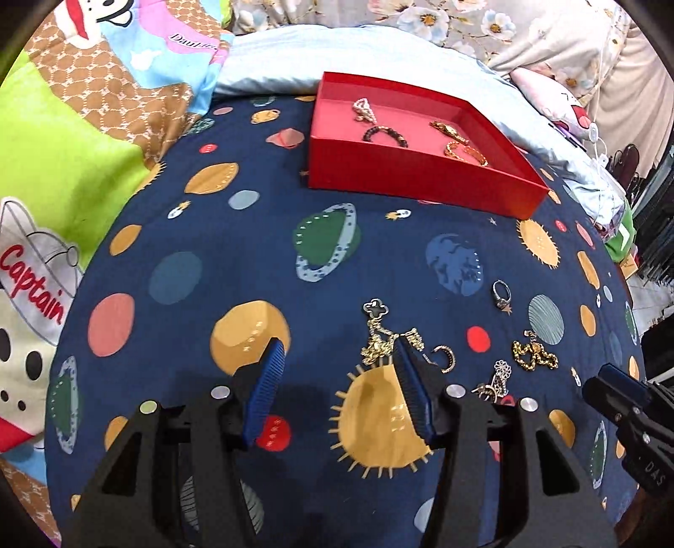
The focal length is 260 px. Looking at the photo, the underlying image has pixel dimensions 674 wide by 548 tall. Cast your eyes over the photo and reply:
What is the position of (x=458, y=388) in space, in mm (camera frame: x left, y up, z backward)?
(-41, -38, -73)

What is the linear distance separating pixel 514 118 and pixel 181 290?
25.99 inches

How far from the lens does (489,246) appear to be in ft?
0.65

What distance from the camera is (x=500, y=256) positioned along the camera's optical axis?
196 millimetres

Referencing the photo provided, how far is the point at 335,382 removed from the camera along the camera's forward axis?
13.1 cm

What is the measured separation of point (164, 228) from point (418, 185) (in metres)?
0.21

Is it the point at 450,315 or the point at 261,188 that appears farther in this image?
the point at 261,188

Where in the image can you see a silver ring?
(501, 293)

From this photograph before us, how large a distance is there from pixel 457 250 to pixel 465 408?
152mm

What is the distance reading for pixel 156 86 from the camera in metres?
0.23

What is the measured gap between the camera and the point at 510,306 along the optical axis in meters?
0.17

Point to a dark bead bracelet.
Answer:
(386,134)

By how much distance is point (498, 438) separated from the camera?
59 mm

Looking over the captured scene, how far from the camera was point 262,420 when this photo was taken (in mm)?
78

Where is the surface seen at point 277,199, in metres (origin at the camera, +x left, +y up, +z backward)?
(0.048, 0.060, -0.200)

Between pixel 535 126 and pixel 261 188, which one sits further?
pixel 535 126

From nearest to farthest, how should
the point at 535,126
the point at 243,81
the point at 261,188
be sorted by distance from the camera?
the point at 261,188, the point at 243,81, the point at 535,126

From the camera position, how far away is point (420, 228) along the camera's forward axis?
7.77 inches

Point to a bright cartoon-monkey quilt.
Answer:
(63,148)

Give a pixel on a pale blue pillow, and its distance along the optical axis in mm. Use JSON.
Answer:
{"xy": [274, 59], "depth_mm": 353}

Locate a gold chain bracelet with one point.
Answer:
[533,354]

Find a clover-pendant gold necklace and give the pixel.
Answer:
[377,333]

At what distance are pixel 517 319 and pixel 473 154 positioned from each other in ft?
0.78
